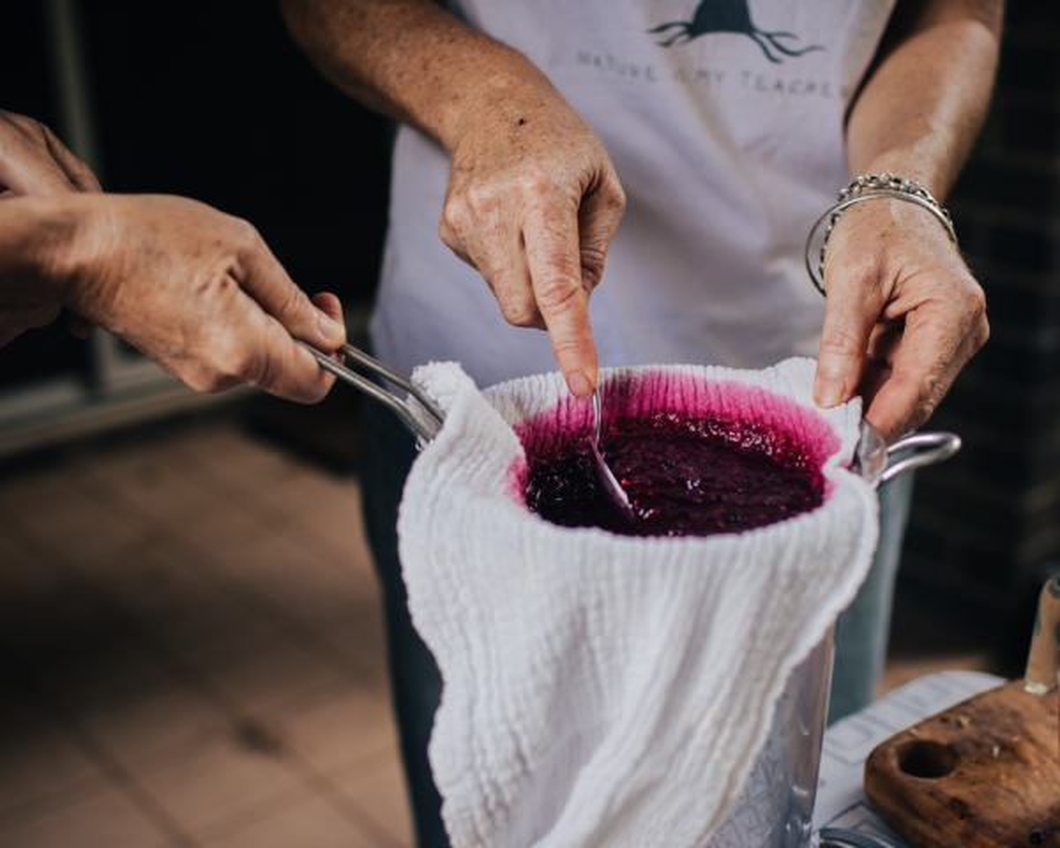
required jaw opening for the silver link bracelet at x=871, y=193: 0.065m.
lens-to-silver link bracelet at x=871, y=193 distance: 0.776m.
